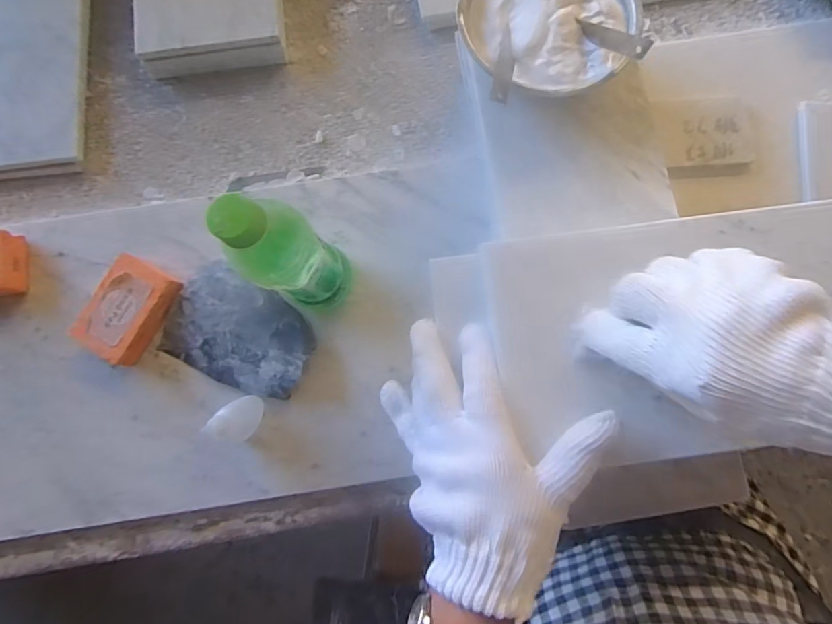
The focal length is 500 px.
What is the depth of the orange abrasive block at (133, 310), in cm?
46.9
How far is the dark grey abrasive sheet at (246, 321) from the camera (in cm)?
47.0
